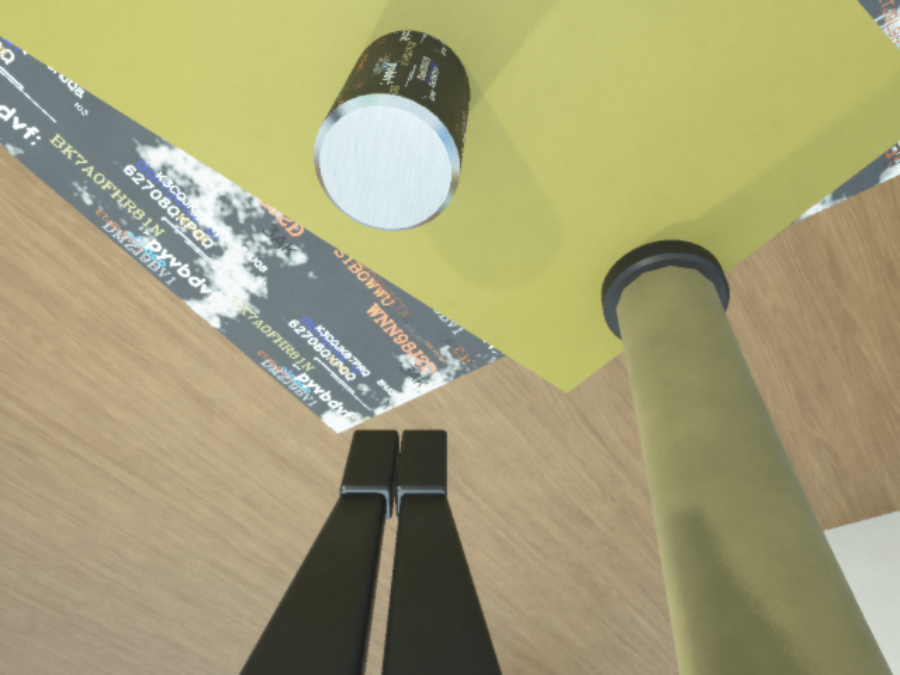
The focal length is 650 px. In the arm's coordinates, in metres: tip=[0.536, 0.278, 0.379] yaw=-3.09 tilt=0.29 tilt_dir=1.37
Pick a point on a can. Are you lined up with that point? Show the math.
Can: pixel (395, 134)
Where the gripper would land: (472, 21)
Error right in the image ≈ -0.031 m
Error up in the image ≈ -0.022 m
Image right, in the arm's axes = (cos(yaw), sin(yaw)) = (cos(-3.09), sin(-3.09)) = (-0.999, -0.052)
Image up, in the arm's axes = (-sin(yaw), cos(yaw)) = (0.052, -0.999)
Move = error right * image right + error up * image up = -0.031 * (-0.999, -0.052) + (-0.022) * (0.052, -0.999) = (0.030, 0.024) m
Goal = tip + move = (0.536, 0.278) + (0.030, 0.024) = (0.566, 0.302) m
Length of the move = sqrt(0.030^2 + 0.024^2) = 0.038 m
Lined up (within 0.02 m)? 0.038 >= 0.02, so no
